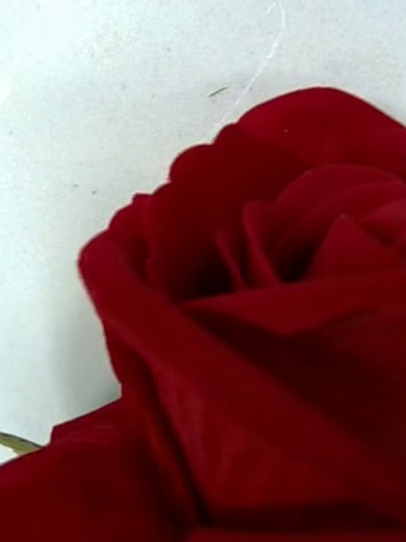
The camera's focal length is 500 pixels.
The estimated depth of the spot at <385, 15> from the camera is 9 cm.
In this photo, of the spot at <196, 147> and the spot at <8, 361>, the more distant one is the spot at <8, 361>.
The depth at the spot at <53, 78> is 10 cm.
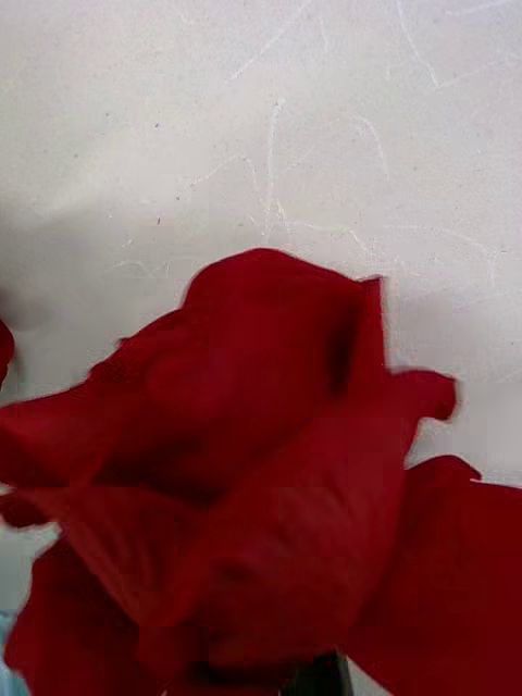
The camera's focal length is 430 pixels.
The estimated depth of the spot at <410, 107> from the camera is 9 cm.
The depth at the spot at <99, 236> is 11 cm.
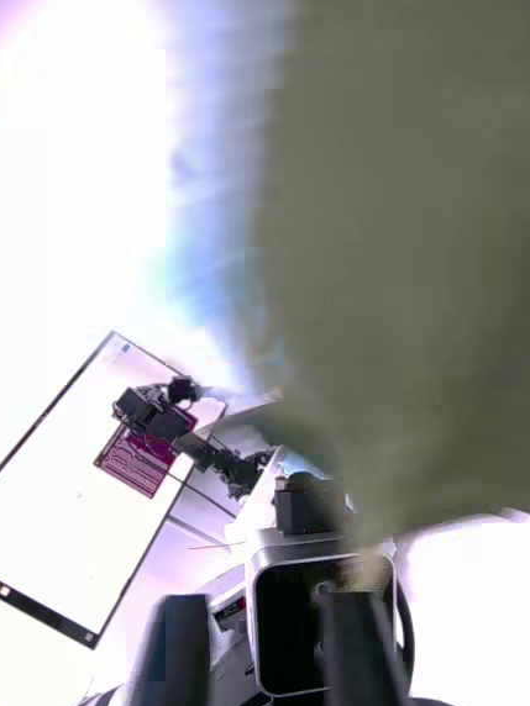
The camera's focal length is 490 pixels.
The estimated depth of the spot at <26, 359> from the camera is 216 cm.
The depth at the spot at <51, 411> is 196 cm.
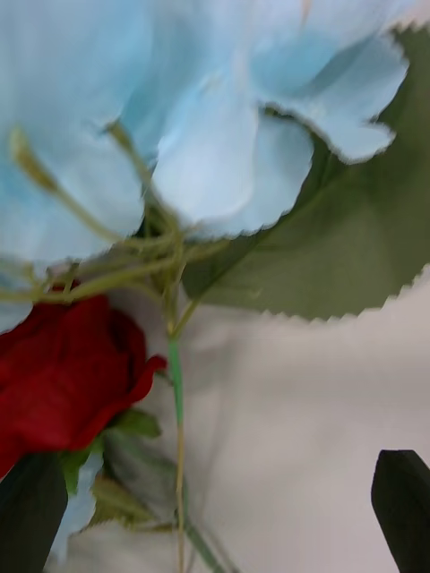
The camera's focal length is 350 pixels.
The estimated depth of the spot at <345, 250> from the camera is 14 cm.
The depth at the spot at <339, 360> is 15 cm.
